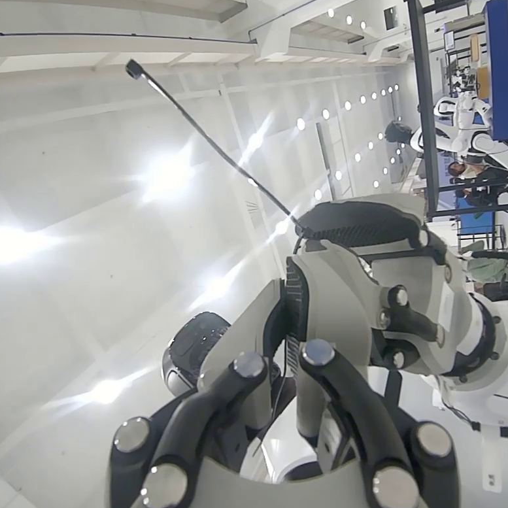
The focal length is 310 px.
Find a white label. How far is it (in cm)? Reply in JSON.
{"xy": [492, 467], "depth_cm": 40.2}
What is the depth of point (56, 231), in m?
4.083
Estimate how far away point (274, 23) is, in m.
5.753
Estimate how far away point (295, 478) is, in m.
0.436
